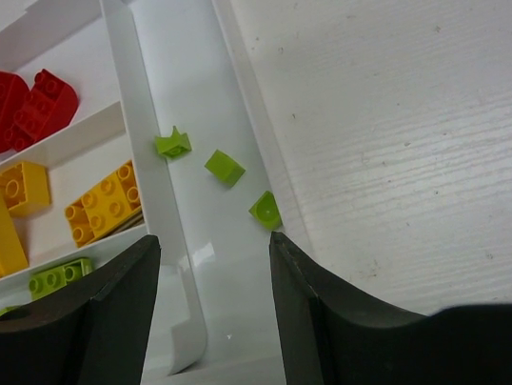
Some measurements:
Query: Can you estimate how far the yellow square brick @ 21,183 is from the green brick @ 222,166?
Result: 15.4 cm
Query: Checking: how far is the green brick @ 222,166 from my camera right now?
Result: 21.5 cm
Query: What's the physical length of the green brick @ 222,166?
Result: 2.0 cm
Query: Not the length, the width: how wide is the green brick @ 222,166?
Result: 1.4 cm
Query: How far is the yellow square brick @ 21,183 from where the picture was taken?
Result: 26.7 cm
